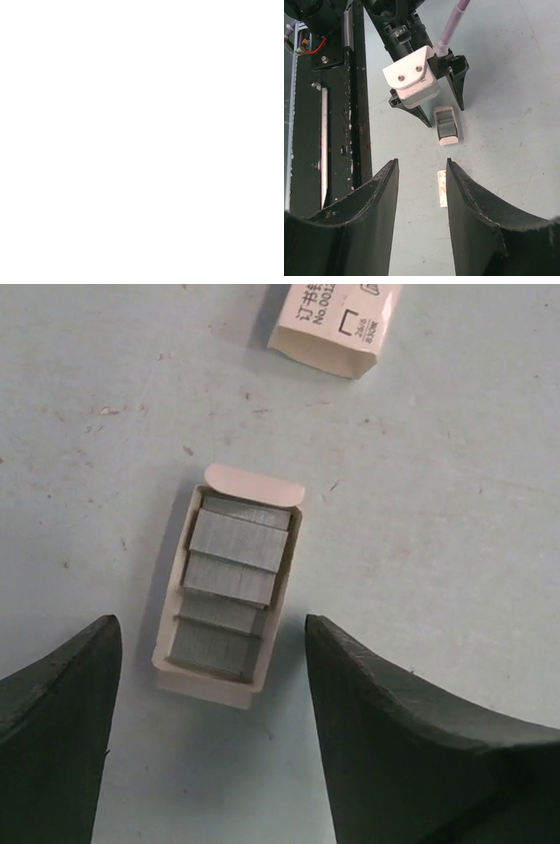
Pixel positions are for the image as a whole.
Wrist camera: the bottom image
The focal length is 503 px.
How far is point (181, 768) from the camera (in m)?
0.154
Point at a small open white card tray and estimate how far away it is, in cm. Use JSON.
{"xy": [167, 648], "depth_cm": 15.5}
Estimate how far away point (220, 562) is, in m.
0.149
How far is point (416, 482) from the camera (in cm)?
15.4
